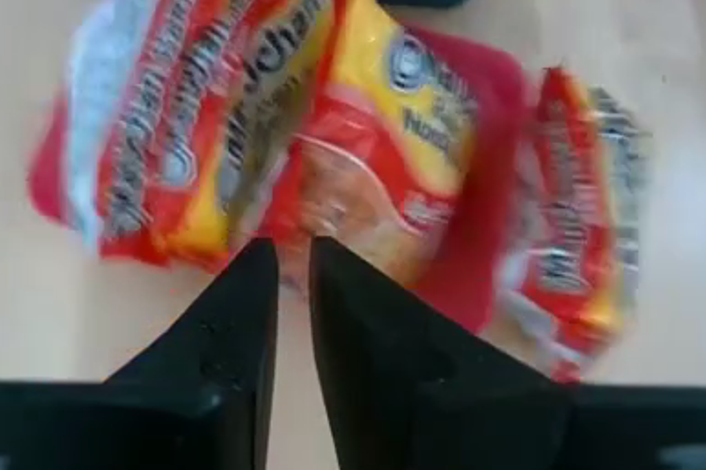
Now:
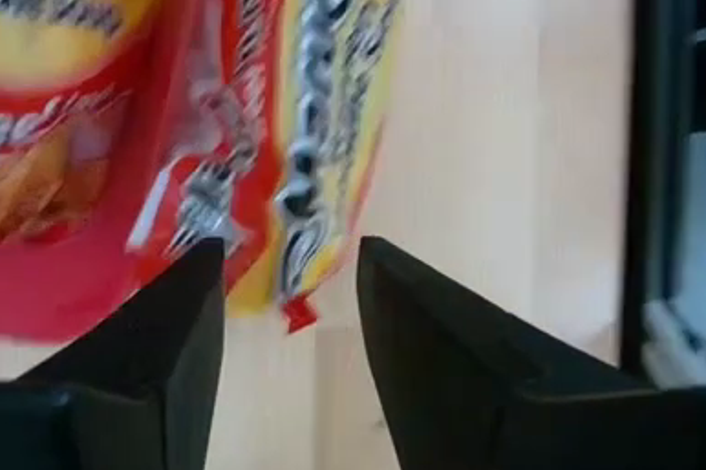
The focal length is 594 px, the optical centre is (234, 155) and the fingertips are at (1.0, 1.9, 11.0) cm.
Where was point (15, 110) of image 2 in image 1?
[430, 205]
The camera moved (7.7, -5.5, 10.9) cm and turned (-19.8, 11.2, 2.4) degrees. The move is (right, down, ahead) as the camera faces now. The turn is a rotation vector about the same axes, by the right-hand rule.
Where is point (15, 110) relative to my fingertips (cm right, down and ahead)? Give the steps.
Same point in image 1: (430, 205)
Lens distortion: small
With the camera's turn undone = (430, 205) rotated by (19.8, -11.2, -2.4) degrees = (308, -8)
Parallax in x = 308 − 15 = 293 px
Pixels from centre = 308 − 234 = 74 px
Depth = (focal length × move right − pixels from centre × move ahead) ÷ parallax = (594 × 7.7 − 74 × 10.9) ÷ 293 = (4573.8 − 806.6) ÷ 293 = 3767.2 ÷ 293 = 12.9 cm
Right of the camera = (x − centre x) × depth ÷ focal length = (15 − 234) × 12.9 ÷ 594 = -4.8 cm
Down from the camera = (y − centre y) × depth ÷ focal length = (110 − 155) × 12.9 ÷ 594 = -1.0 cm
Offset = (right, down, depth) − fingertips = (-4.8, -1.0, 12.9) − (1.0, 1.9, 11.0) = (-5.8, -2.9, 1.9) cm
Would the fingertips close on that exact spot? no
